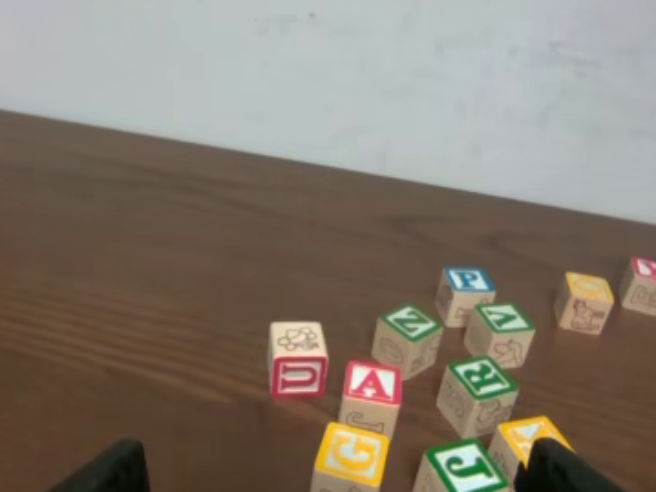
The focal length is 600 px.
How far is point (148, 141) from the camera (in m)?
0.63
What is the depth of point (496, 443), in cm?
29.1
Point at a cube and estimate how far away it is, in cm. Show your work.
Location: (499, 333)
Endpoints: (470, 318), (529, 346)
Size in pixels = √((529 − 470)² + (346 − 318)²) = 65 px
Real size ≈ 4.0 cm
Distance from the camera = focal length × real size ÷ size in pixels = 600 × 4.0 ÷ 65 = 36.9 cm
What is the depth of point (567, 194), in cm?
59.5
